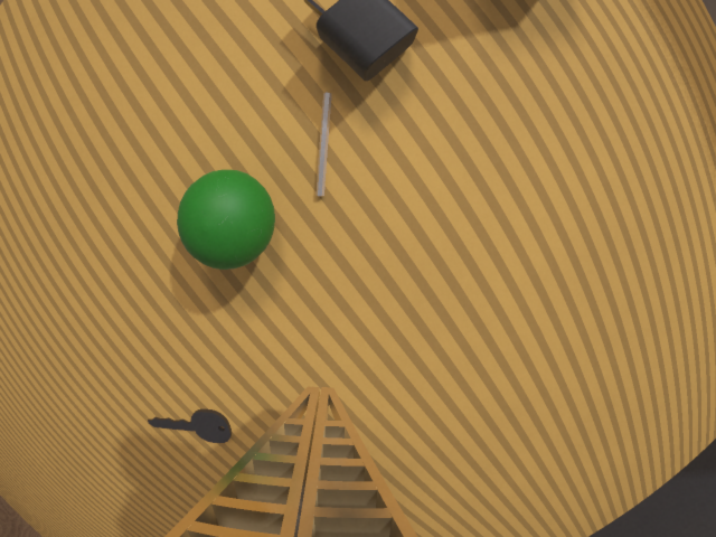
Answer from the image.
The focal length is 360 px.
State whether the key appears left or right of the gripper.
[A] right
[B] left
[B] left
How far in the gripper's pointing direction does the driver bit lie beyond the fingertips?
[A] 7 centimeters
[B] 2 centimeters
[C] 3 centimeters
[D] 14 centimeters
[C] 3 centimeters
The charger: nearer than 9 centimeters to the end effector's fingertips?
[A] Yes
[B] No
[B] No
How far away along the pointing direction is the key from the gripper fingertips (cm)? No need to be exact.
4 centimeters
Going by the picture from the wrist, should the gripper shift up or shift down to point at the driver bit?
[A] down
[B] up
[B] up
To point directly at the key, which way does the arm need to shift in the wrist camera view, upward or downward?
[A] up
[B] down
[B] down
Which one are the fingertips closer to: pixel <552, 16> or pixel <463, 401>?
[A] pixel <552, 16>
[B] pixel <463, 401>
[B] pixel <463, 401>
